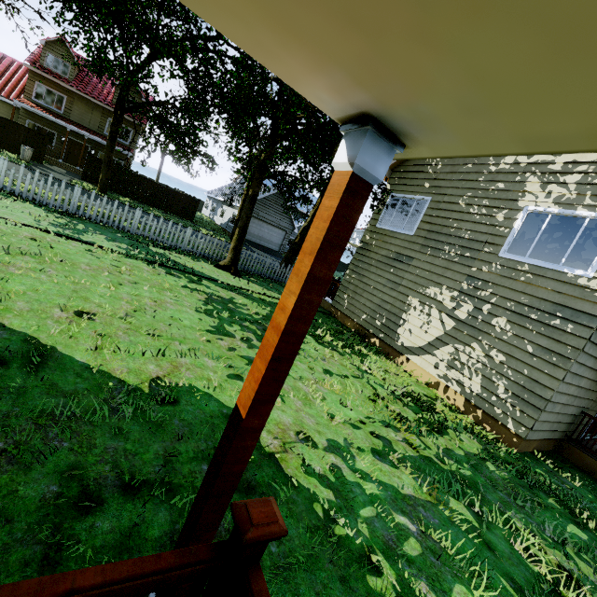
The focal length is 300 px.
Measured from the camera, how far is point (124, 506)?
2.28m

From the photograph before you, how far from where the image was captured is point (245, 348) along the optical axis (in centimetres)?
596

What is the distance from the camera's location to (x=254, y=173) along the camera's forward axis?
26031 millimetres

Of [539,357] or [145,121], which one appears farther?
[145,121]

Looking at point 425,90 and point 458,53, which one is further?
point 425,90

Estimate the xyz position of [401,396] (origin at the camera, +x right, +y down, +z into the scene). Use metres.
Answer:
(2.42, 2.31, 7.02)

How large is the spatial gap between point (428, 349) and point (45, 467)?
8848mm

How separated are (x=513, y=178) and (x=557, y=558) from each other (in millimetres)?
8318

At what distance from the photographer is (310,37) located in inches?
32.5

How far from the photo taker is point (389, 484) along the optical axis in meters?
3.83

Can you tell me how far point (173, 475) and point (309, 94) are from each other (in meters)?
3.07

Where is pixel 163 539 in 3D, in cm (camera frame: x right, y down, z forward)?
(-98, 176, 218)

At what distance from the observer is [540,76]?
64cm

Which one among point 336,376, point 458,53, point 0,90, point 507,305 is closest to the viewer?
point 458,53

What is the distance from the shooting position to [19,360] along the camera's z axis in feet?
10.6

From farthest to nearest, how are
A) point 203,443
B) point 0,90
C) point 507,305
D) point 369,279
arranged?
point 0,90
point 369,279
point 507,305
point 203,443

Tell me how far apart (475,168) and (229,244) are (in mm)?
18758

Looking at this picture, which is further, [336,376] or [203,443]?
[336,376]

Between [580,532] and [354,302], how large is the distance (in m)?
8.44

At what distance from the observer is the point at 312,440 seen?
158 inches

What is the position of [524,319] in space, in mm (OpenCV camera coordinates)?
(5420, 503, 7152)

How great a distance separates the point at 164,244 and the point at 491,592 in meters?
13.5

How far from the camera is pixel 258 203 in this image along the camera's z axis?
29.9 meters
